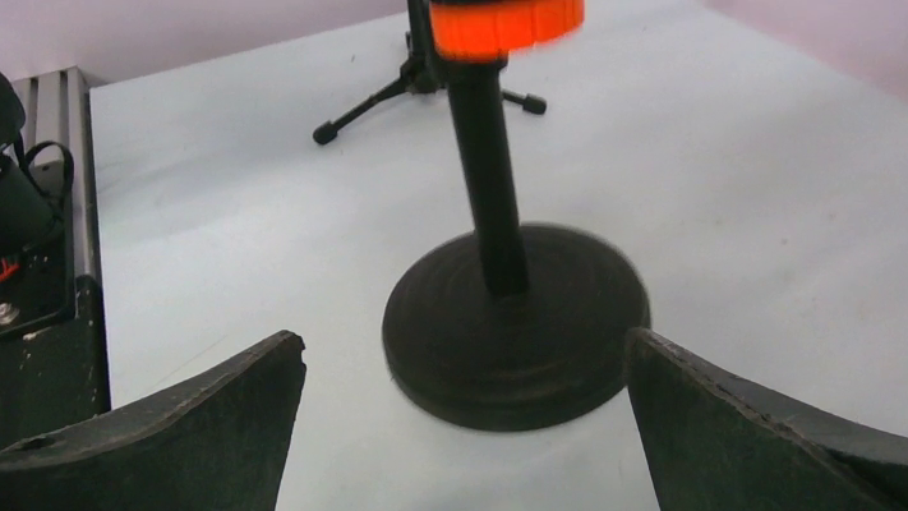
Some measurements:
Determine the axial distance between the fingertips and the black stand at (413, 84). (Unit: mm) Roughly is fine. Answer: 393 mm
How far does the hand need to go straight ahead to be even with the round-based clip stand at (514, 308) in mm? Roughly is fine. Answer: 42 mm
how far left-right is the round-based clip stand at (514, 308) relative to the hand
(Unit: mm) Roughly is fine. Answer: right by 19 mm
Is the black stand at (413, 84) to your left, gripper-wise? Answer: yes
